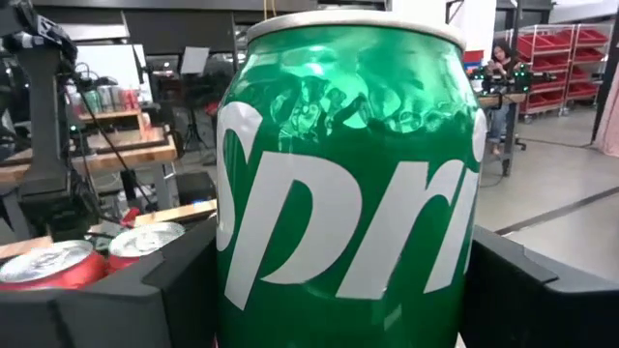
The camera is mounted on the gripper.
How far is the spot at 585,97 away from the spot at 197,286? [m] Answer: approx. 6.066 m
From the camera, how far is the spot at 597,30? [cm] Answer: approx. 441.8 cm
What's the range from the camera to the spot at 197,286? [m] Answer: approx. 0.073 m
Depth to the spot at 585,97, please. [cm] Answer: approx. 447.0 cm
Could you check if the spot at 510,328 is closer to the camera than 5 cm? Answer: no
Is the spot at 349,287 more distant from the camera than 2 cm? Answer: yes
